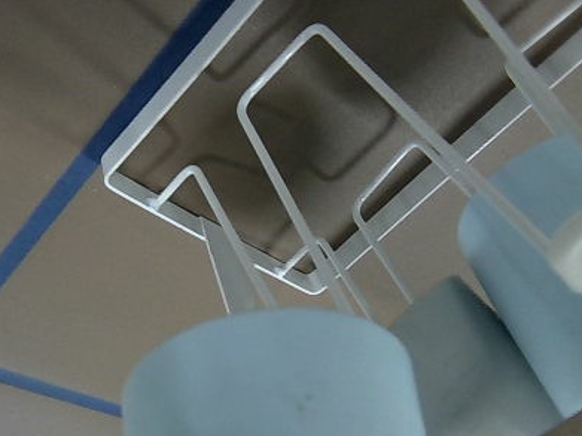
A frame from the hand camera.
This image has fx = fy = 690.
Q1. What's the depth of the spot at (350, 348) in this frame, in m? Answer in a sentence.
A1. The spot at (350, 348) lies at roughly 0.125m from the camera.

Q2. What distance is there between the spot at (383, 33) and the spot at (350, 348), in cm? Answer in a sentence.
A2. The actual distance between the spot at (383, 33) and the spot at (350, 348) is close to 18.2cm.

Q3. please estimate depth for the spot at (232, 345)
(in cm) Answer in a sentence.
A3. The spot at (232, 345) has a depth from the camera of 12.0cm.

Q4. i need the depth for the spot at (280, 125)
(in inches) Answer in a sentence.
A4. The depth of the spot at (280, 125) is 11.5in.

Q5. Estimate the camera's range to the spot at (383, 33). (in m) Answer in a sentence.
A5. The estimated depth of the spot at (383, 33) from the camera is 0.278m.

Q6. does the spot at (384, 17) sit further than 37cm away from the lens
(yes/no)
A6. no

